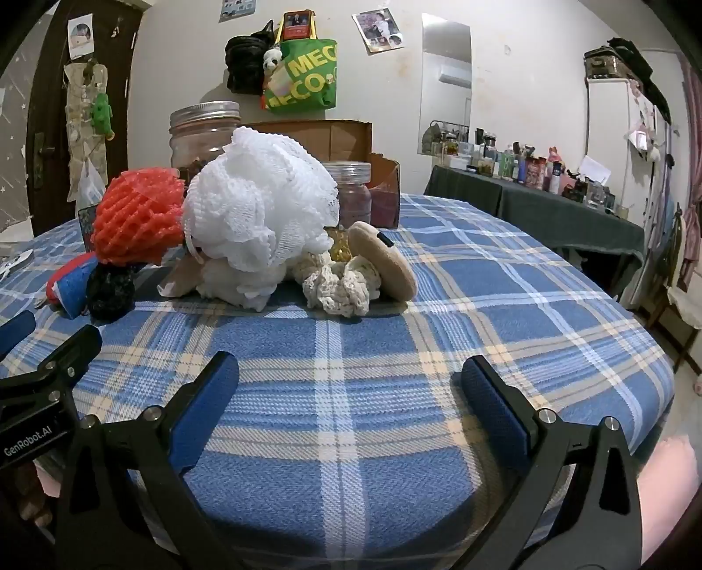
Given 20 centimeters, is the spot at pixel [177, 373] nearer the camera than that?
Yep
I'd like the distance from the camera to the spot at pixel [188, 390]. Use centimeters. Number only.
7.4
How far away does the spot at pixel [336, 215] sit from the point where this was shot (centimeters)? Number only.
13.9
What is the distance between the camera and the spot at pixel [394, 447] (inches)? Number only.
3.1
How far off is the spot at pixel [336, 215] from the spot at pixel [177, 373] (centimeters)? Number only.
11.1
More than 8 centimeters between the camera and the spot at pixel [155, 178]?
Yep
